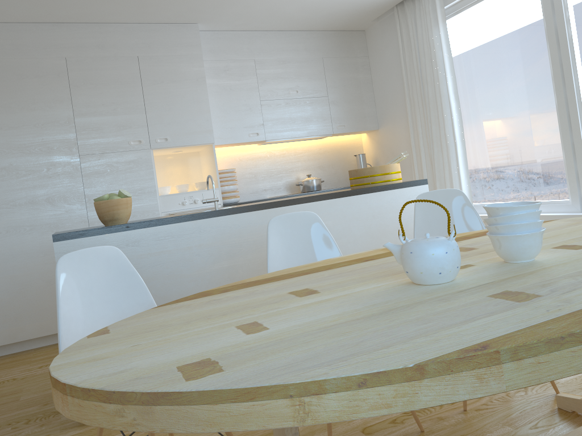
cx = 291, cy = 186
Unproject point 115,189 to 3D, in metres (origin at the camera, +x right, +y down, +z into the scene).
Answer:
(-1.54, 0.03, 4.41)

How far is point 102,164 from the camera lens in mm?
4383

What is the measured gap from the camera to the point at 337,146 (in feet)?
19.7

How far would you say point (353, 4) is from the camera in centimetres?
487

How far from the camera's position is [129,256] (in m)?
2.71

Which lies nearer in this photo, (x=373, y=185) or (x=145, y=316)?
(x=145, y=316)

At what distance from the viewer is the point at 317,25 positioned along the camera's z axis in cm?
537

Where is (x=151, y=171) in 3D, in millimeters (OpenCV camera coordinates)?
(-1260, -137, 4542)

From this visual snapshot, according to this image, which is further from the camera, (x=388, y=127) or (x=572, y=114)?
(x=388, y=127)

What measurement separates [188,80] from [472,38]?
102 inches

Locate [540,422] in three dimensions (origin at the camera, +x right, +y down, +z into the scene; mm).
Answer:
(947, 897, 1907)

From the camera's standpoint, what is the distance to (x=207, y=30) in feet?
16.6

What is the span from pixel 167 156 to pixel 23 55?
1.59 metres

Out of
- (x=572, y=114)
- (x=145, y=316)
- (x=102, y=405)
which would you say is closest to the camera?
(x=102, y=405)

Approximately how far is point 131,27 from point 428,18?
8.96 feet

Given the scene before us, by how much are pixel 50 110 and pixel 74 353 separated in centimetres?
367

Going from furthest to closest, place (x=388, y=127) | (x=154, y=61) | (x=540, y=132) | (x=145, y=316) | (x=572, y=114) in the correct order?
(x=388, y=127), (x=154, y=61), (x=540, y=132), (x=572, y=114), (x=145, y=316)

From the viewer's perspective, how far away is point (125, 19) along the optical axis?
4437 mm

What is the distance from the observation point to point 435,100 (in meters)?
4.74

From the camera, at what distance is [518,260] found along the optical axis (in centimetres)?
135

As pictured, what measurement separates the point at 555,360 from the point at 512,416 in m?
1.44

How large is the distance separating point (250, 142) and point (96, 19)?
1833 millimetres

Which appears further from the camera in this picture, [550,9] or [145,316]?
[550,9]
